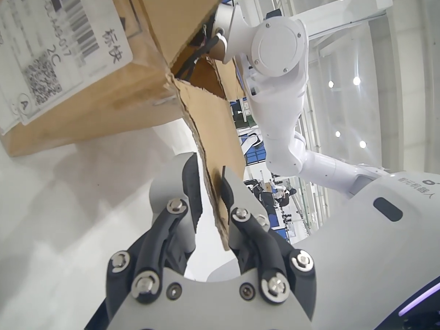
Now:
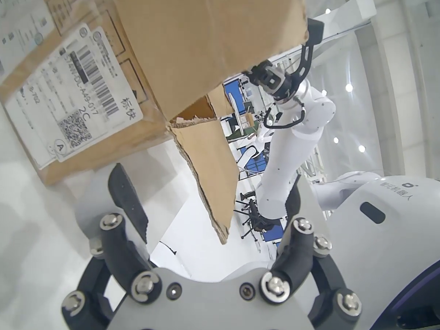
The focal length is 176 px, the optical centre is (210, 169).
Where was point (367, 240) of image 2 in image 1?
[379, 239]
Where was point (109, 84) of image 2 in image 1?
[88, 10]
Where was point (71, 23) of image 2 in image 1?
out of view
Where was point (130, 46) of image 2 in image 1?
out of view
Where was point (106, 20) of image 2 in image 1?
out of view
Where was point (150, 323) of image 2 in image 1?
on the gripper
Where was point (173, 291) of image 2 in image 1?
on the gripper
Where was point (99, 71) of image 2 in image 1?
out of view
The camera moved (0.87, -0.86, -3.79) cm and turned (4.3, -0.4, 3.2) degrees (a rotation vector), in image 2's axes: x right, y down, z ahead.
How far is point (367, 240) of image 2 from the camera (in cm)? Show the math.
Match in image 1: (379, 239)
Lens distortion: too large to triangulate
Depth ≈ 30.3 cm
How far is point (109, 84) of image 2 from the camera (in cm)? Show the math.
Match in image 1: (88, 10)
Lens distortion: too large to triangulate
Depth ≈ 12.7 cm
